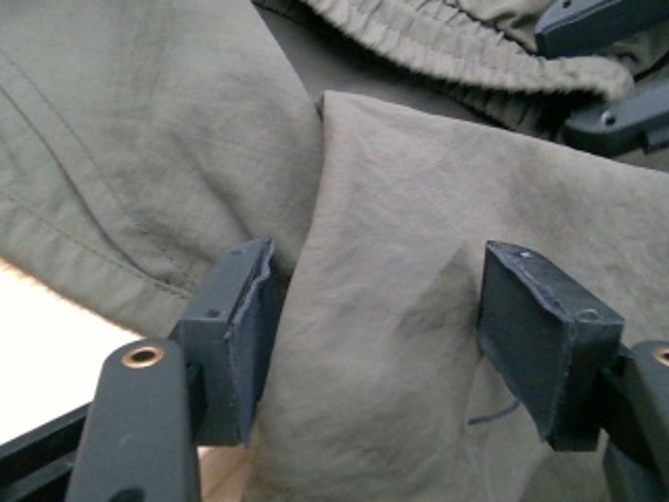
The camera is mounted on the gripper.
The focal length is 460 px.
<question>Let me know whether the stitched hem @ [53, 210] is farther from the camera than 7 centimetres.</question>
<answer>Yes.</answer>
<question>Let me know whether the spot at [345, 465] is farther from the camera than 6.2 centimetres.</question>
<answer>Yes.</answer>
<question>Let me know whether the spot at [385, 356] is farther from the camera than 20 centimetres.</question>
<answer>No.</answer>
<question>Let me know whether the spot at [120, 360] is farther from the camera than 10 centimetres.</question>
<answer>No.</answer>
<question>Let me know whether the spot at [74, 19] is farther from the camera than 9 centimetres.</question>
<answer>Yes.</answer>
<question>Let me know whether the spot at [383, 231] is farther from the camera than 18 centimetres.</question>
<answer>No.</answer>
